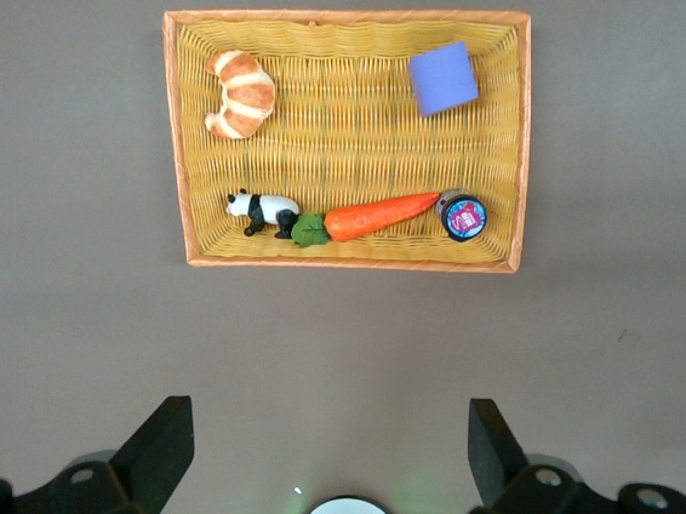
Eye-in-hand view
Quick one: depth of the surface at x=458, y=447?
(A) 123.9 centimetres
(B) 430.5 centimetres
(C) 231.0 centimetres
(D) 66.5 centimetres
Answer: (D) 66.5 centimetres
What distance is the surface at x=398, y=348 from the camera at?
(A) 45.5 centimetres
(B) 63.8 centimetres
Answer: (B) 63.8 centimetres
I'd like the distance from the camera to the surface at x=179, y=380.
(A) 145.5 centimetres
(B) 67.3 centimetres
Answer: (B) 67.3 centimetres
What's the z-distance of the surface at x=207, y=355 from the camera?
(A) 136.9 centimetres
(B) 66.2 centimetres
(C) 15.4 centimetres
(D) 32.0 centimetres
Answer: (B) 66.2 centimetres
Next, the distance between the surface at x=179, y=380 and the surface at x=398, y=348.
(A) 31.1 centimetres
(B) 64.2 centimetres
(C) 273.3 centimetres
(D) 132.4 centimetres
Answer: (A) 31.1 centimetres
